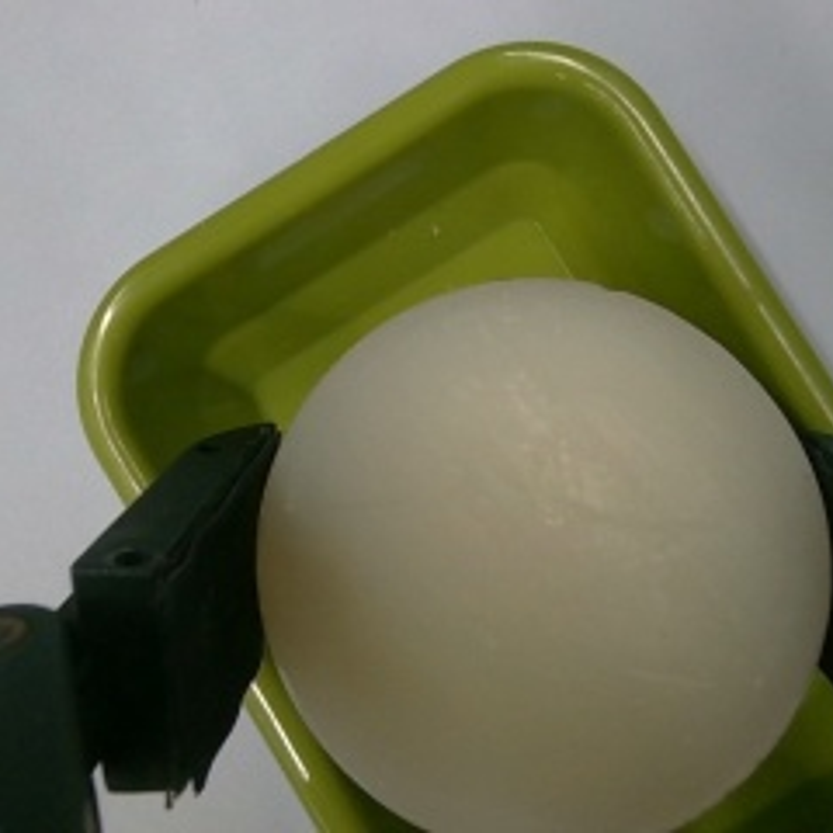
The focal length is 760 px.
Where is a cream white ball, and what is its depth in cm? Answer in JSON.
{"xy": [543, 525], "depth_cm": 6.8}
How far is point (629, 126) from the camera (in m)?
0.105
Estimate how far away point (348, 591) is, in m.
0.072
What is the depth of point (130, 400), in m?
0.108
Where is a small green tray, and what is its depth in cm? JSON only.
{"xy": [518, 175], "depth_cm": 12.5}
